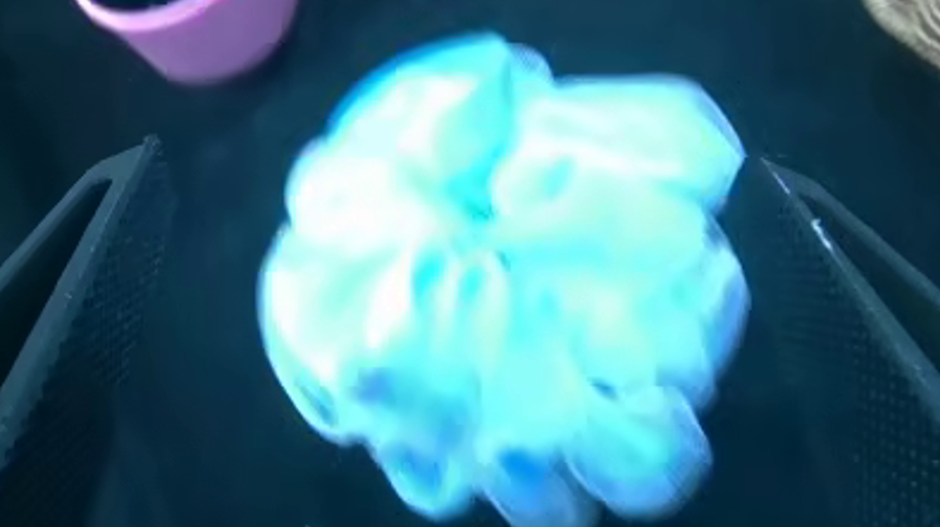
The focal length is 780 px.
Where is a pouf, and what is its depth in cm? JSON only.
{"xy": [504, 292], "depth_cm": 18.3}
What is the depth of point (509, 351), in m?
0.18
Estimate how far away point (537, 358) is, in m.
0.18
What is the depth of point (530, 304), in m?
0.18
